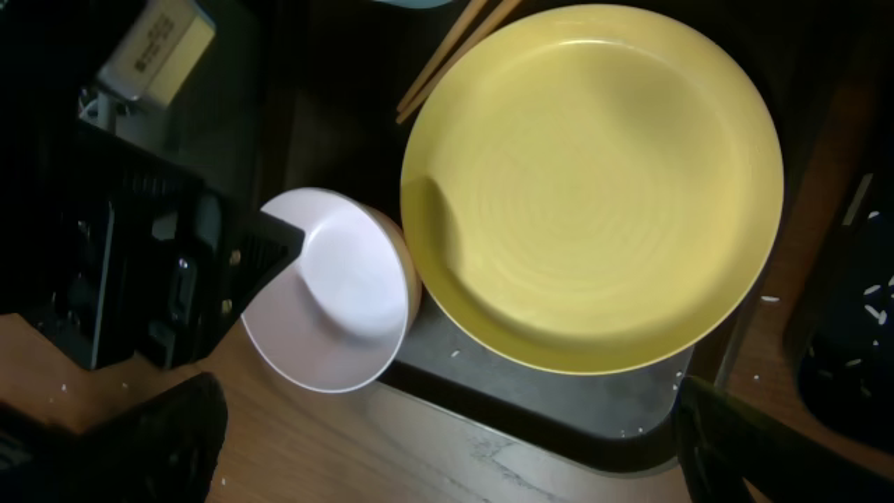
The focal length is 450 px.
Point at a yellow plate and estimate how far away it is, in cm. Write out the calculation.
Pixel: (591, 182)
Edge pixels: (401, 190), (782, 190)
Apparent size = 782 - 401 = 381 px
True size ≈ 18.6 cm
Depth = focal length · true size / apparent size = 450 · 18.6 / 381 = 22.0 cm
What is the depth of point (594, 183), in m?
0.242
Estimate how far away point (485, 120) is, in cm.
25.6
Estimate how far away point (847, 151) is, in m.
0.205
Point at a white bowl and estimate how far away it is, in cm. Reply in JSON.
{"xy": [327, 319], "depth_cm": 31.1}
